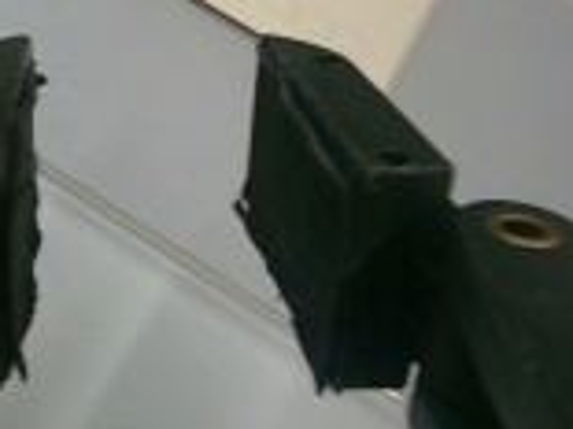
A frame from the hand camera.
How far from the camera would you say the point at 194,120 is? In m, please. 0.185 m
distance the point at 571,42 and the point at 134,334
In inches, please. 6.5 in
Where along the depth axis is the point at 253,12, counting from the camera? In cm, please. 21.1 cm
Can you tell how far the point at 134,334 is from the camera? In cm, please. 15.1 cm
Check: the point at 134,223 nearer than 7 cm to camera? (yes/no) no
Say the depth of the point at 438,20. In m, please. 0.237 m
